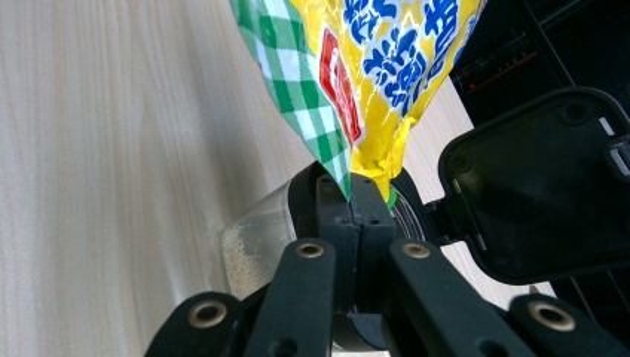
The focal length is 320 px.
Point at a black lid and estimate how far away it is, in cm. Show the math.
Position in the image: (534, 171)
Opposite edges: (525, 106), (560, 276)
Size in pixels = sqrt((560 - 525)^2 + (276 - 106)^2) = 174 px
True size: about 7.4 cm
Depth = focal length * true size / size in pixels = 320 * 7.4 / 174 = 13.6 cm
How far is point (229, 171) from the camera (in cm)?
19.6
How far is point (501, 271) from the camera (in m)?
0.148
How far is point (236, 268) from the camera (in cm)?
15.7
